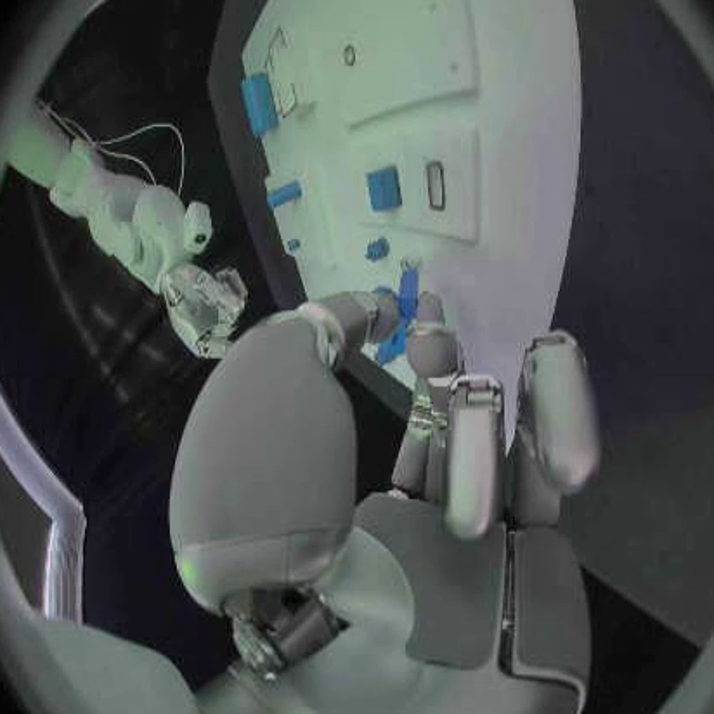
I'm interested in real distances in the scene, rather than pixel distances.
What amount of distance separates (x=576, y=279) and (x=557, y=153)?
5.3cm

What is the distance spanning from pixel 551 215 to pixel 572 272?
2.6 centimetres

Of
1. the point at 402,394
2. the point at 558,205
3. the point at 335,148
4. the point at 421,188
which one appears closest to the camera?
the point at 558,205

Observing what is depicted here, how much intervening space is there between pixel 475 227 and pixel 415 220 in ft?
0.14

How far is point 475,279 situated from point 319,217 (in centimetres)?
17.8

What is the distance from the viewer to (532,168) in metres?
0.08

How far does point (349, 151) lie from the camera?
0.17 metres

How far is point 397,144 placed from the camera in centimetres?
12.7

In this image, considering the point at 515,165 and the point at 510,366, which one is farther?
the point at 510,366

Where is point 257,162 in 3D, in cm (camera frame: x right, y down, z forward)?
(-17.8, -26.8, 33.4)

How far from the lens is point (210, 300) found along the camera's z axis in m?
0.26

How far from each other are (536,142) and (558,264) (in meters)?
0.05

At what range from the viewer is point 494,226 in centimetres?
10.9

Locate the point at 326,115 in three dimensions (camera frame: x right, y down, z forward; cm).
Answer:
(-3.0, -16.9, 16.3)

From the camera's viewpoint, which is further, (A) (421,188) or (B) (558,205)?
(A) (421,188)

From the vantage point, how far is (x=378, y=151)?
5.58 inches

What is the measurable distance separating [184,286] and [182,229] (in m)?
0.07

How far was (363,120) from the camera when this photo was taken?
134mm

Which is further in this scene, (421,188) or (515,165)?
(421,188)

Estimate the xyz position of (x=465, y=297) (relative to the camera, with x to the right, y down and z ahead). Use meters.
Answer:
(0.075, -0.034, 0.149)

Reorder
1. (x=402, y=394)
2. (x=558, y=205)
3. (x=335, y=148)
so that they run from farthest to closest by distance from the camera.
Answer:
(x=402, y=394) → (x=335, y=148) → (x=558, y=205)

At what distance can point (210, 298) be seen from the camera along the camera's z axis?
0.26m

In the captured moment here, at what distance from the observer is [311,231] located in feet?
0.88
